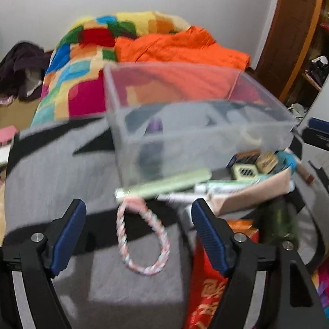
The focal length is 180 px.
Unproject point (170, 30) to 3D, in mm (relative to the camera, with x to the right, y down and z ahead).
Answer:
(56, -666, 714)

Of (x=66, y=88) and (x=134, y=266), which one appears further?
(x=66, y=88)

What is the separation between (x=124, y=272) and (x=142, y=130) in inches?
7.21

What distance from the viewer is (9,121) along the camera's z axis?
529 millimetres

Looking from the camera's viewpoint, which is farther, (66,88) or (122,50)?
(122,50)

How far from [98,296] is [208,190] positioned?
0.487 feet

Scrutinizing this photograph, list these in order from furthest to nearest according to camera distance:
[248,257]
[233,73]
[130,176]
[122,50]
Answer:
[122,50] → [233,73] → [130,176] → [248,257]

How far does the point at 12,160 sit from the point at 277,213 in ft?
1.07

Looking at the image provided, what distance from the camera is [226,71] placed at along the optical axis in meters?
0.29

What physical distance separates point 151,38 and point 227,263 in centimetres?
67.4

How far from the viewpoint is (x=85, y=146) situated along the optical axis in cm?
20.0

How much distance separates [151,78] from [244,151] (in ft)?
0.56

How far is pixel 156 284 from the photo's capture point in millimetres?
128

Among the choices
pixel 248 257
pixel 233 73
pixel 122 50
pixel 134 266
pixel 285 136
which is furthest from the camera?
pixel 122 50

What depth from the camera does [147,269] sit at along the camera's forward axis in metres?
0.14

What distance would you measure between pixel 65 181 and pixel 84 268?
0.311 ft

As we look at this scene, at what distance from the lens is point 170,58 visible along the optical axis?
0.50 metres

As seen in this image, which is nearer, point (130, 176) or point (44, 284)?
point (44, 284)

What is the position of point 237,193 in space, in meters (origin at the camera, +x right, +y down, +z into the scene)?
(0.073, 0.028, 0.165)

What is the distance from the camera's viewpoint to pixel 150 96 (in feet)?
0.91

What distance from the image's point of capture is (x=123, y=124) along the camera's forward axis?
133 millimetres

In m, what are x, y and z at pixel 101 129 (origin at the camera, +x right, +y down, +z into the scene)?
(-0.084, -0.047, 0.227)

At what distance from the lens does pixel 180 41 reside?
536 millimetres
